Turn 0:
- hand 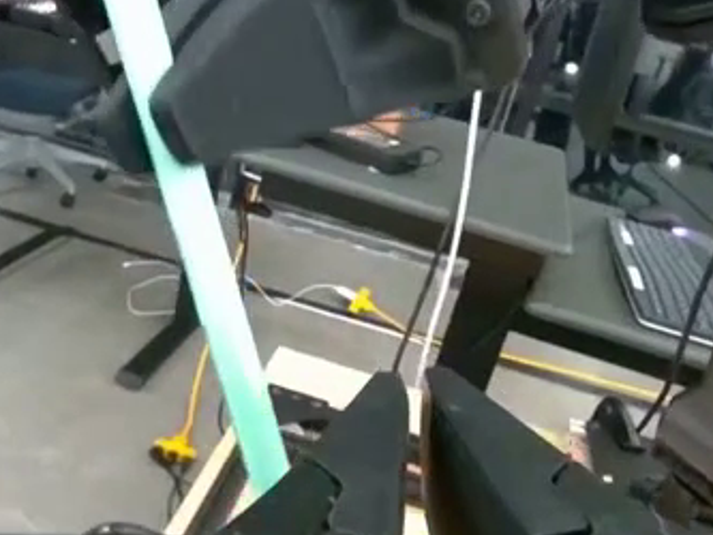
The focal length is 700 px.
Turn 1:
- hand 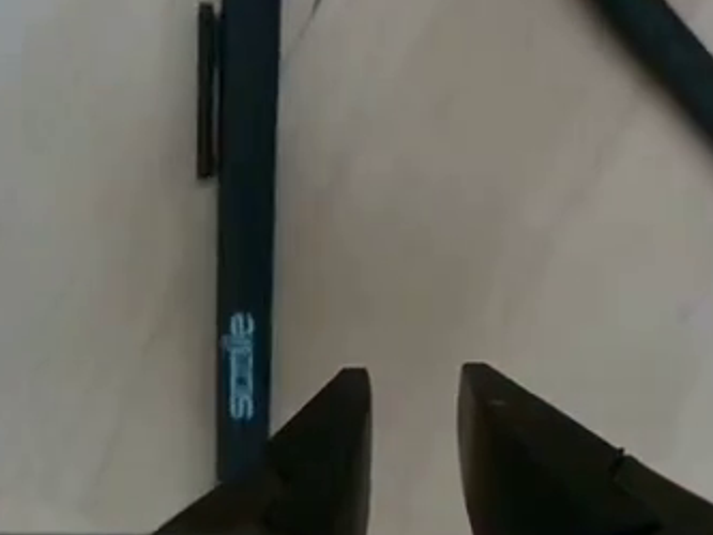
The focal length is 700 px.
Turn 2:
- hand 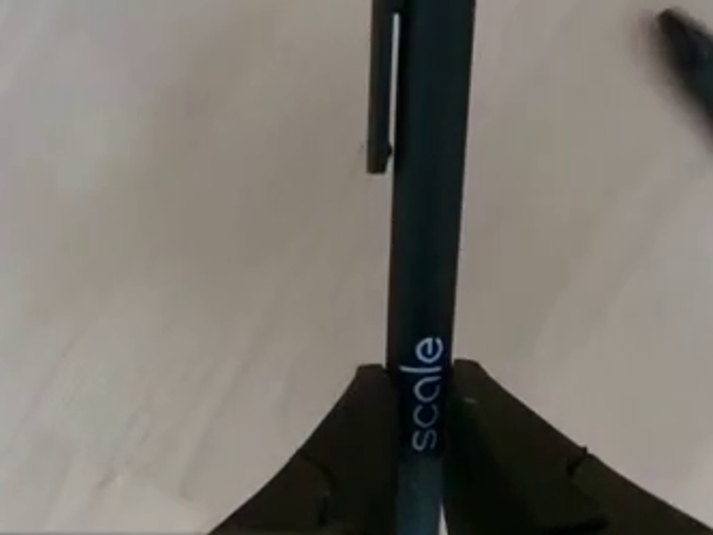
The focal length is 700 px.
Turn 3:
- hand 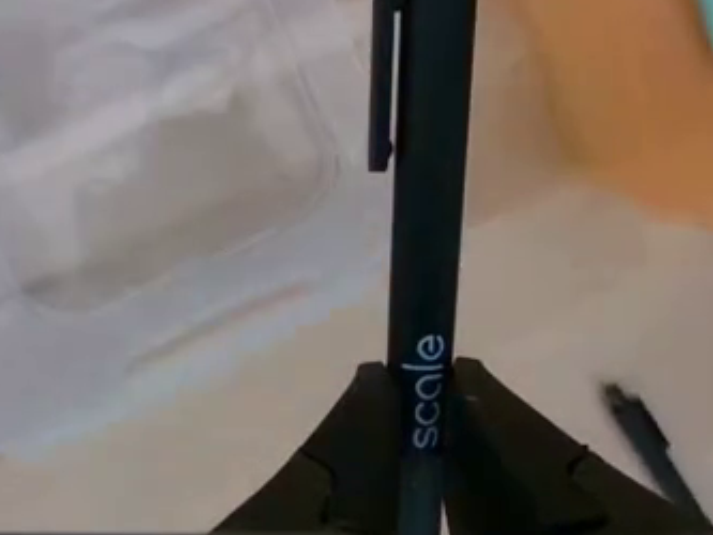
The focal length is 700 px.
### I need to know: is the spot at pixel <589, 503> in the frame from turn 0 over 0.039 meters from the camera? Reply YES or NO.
YES

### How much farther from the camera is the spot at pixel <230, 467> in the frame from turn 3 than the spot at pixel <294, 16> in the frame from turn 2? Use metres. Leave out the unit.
0.13

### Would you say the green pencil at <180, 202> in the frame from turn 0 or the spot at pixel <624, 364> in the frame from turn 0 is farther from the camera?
spot at pixel <624, 364> in the frame from turn 0

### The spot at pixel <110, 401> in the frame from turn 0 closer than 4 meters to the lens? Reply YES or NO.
YES

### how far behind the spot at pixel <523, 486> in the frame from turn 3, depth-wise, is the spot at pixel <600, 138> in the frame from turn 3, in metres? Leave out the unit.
0.21

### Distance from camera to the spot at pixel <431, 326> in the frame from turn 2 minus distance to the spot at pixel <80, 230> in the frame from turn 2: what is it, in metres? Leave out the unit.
-0.04

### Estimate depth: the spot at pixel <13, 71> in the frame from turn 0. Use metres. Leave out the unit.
2.85

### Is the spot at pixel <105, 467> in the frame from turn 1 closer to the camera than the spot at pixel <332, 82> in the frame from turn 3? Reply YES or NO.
YES

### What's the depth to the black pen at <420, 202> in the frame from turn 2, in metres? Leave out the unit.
0.09

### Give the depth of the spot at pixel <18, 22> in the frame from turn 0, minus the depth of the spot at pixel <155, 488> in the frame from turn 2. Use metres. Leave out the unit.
1.51

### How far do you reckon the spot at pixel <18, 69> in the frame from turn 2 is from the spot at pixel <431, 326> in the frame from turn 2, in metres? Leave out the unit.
0.09

